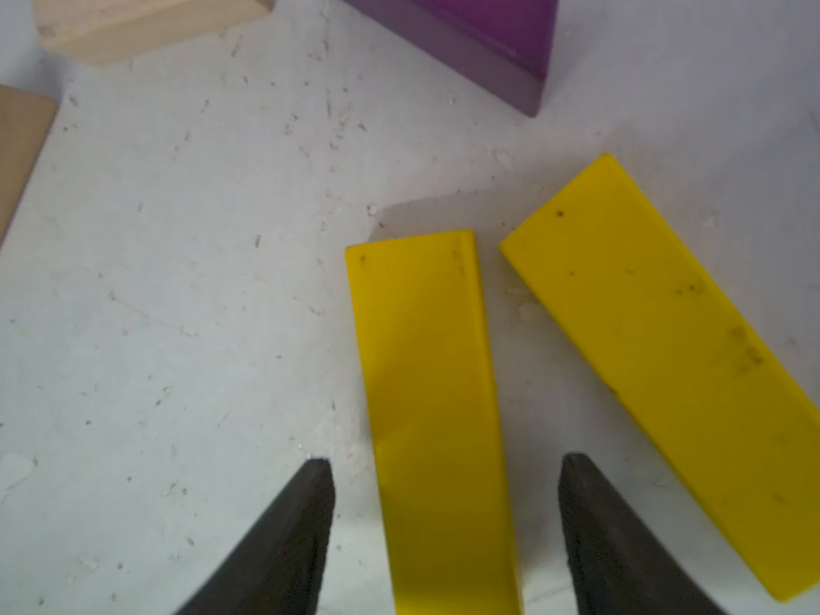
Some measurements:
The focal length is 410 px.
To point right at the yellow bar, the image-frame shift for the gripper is up.
